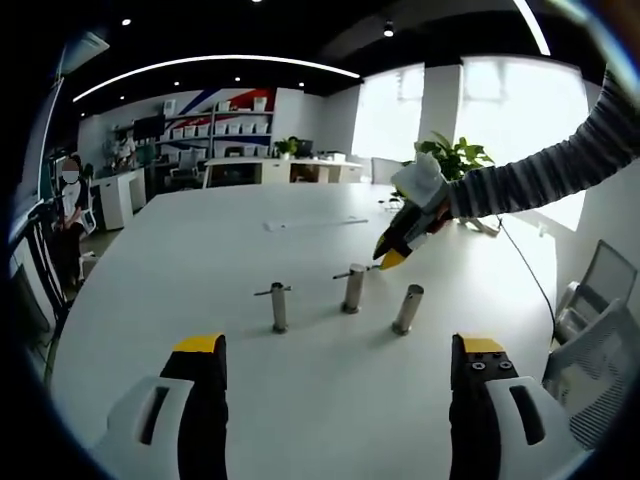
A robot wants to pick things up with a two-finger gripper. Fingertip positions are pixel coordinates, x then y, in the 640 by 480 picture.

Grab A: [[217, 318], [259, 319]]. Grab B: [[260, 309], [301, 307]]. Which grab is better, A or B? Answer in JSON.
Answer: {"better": "B", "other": "misses"}

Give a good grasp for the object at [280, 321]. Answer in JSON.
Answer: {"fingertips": [[267, 302], [289, 314]]}

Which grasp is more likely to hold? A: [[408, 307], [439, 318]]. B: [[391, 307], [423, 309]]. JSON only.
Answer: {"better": "B", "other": "finger_hits_object"}

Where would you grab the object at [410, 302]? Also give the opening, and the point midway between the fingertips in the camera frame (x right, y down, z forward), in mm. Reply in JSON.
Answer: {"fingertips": [[393, 303], [424, 315]], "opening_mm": 41, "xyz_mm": [89, 77, 231]}

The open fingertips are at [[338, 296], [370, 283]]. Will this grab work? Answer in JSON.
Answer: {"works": true}

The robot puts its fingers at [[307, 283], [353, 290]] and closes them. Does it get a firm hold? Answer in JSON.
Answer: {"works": false, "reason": "finger_hits_object"}

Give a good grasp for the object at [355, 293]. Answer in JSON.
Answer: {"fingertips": [[338, 293], [367, 283]]}

